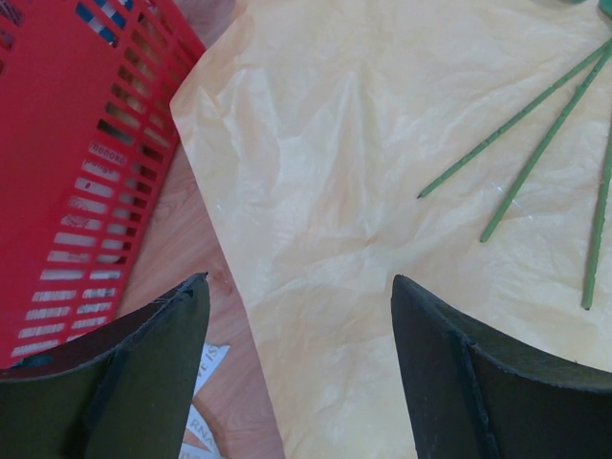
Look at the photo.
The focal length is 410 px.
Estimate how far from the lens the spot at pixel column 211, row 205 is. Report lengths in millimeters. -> roughly 355 millimeters
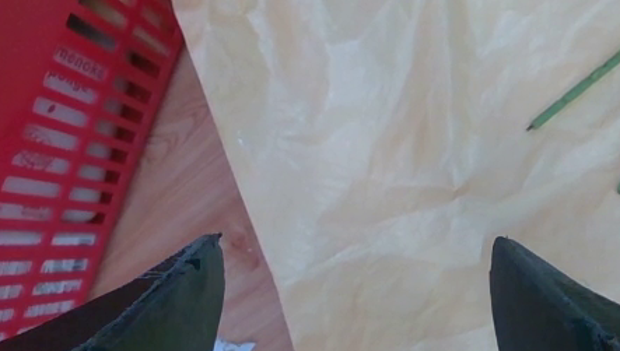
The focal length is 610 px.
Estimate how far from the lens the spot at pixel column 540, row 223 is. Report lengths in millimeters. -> roughly 315 millimeters
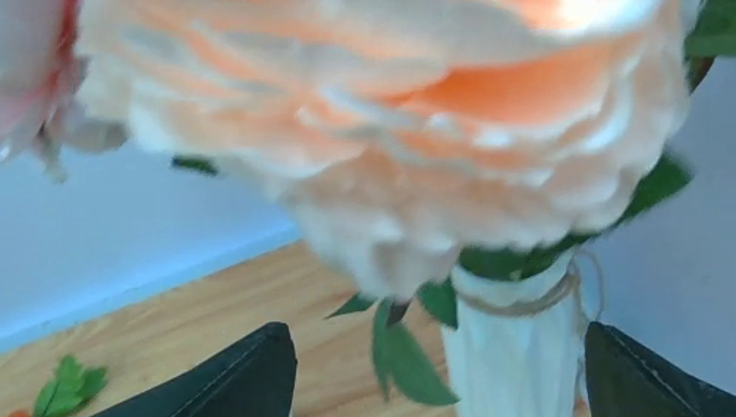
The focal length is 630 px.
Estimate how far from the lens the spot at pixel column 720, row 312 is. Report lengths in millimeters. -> roughly 353 millimeters
